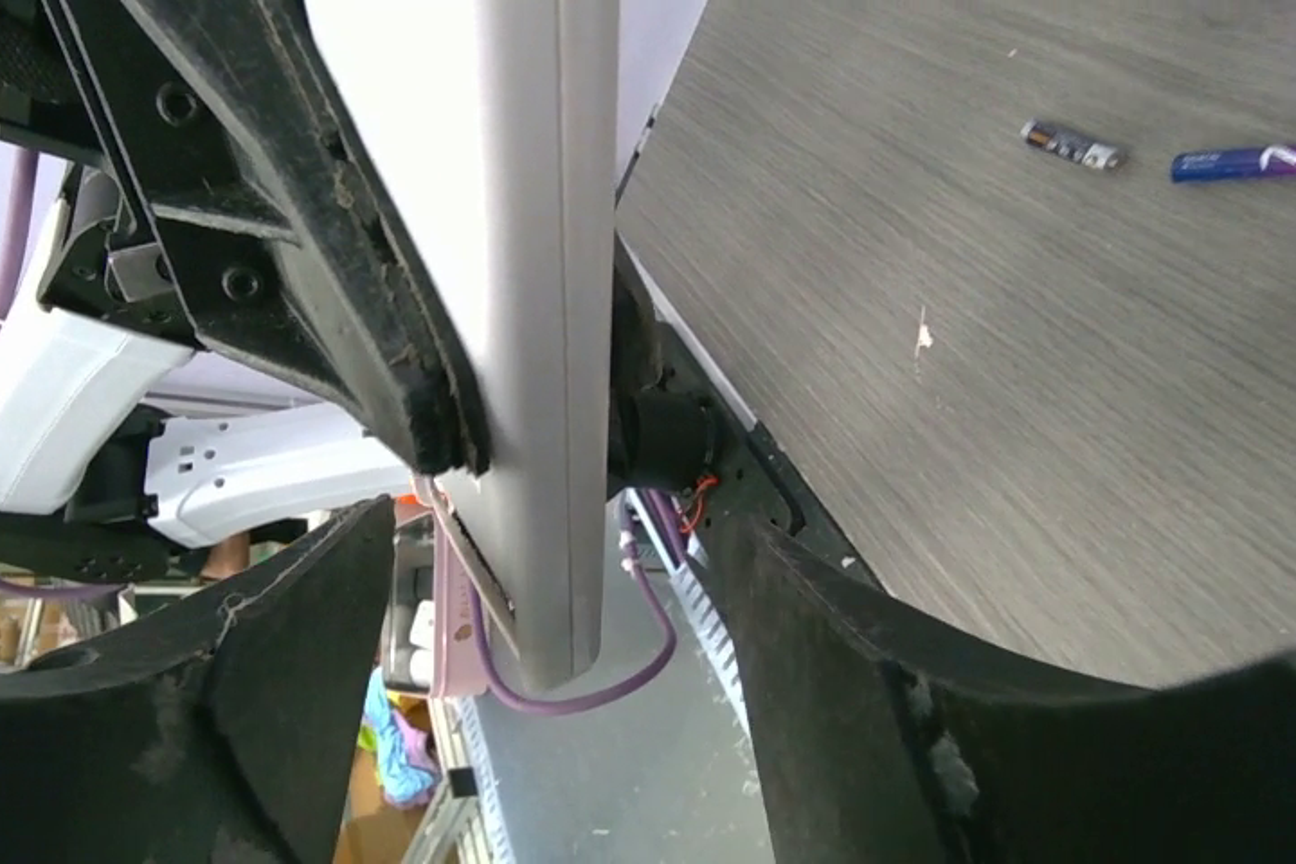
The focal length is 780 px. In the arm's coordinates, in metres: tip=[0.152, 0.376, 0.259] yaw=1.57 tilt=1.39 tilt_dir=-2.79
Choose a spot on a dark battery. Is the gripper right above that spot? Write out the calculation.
Dark battery: pixel (1046, 135)
Going straight down, the gripper lands at: (1200, 589)
Error right in the image: about -0.009 m
Error up in the image: about 0.180 m
Image right, in the arm's axes = (cos(yaw), sin(yaw)) = (cos(1.57), sin(1.57)) = (0.001, 1.000)
Image up, in the arm's axes = (-sin(yaw), cos(yaw)) = (-1.000, 0.001)
Move = error right * image right + error up * image up = -0.009 * (0.001, 1.000) + 0.180 * (-1.000, 0.001) = (-0.180, -0.009) m
Goal = tip + move = (0.152, 0.376) + (-0.180, -0.009) = (-0.028, 0.367) m
Length of the move = sqrt((-0.180)^2 + (-0.009)^2) = 0.180 m
Lined up (within 0.02 m)? 0.180 >= 0.02, so no
